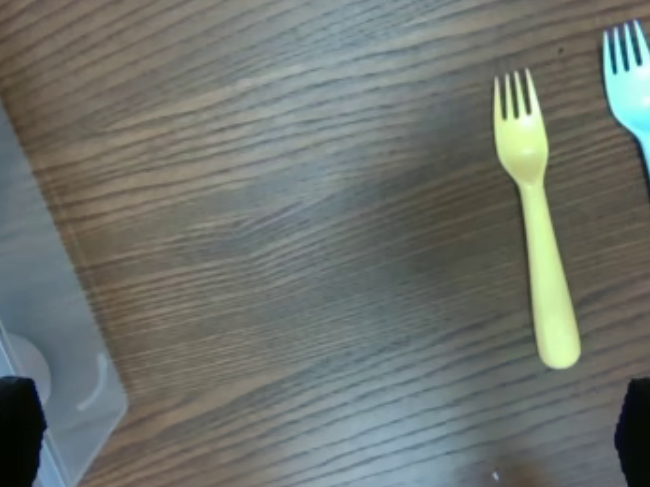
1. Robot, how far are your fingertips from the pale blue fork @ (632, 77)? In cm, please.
27 cm
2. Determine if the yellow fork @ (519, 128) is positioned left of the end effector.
No
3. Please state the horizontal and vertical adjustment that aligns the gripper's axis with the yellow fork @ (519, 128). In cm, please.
Right 10 cm; down 3 cm
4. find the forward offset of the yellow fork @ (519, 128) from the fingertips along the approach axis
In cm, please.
22 cm
